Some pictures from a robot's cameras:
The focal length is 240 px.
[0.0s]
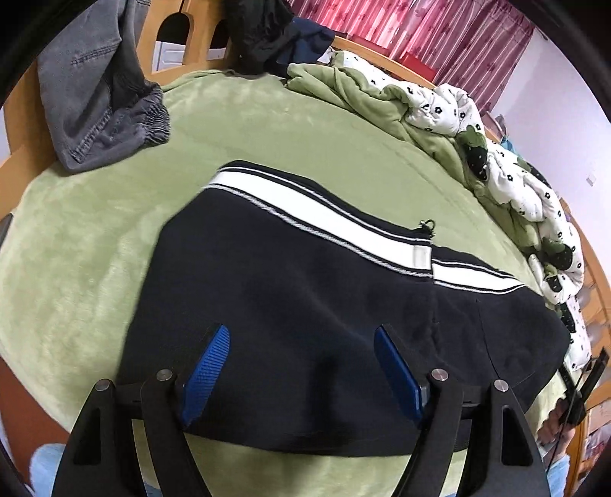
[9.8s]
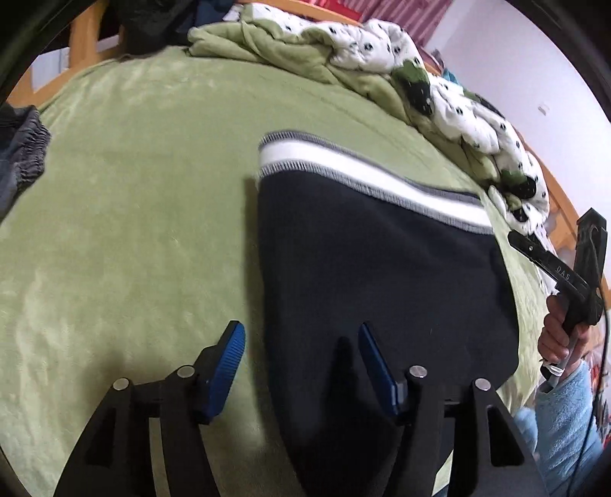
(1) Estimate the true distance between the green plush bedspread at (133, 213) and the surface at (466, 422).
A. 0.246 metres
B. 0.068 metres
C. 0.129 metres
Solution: A
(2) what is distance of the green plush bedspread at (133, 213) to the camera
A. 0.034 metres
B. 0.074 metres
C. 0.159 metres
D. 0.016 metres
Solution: C
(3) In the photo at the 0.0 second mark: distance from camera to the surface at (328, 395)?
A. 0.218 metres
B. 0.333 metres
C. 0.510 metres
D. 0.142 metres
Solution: D
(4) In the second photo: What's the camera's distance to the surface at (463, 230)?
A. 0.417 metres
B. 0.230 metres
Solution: B
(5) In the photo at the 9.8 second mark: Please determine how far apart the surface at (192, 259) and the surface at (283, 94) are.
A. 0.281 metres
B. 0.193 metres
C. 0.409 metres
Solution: C
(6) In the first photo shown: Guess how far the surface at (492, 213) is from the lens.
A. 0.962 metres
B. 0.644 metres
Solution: B
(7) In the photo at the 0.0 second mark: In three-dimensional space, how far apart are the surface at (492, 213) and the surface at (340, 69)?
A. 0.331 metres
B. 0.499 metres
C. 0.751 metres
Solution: C
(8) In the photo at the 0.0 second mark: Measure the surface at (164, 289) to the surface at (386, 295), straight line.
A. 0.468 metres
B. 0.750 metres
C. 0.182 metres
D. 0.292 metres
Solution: C
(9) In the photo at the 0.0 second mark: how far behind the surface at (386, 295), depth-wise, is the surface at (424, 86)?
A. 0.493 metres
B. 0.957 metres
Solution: A
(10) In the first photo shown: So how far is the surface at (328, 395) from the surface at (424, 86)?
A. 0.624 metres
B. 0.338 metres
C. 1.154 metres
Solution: C
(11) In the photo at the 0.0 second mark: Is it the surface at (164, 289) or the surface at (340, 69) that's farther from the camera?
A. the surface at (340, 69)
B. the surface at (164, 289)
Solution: A
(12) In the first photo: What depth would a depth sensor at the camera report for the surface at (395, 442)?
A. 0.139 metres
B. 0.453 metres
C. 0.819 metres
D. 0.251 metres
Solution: A
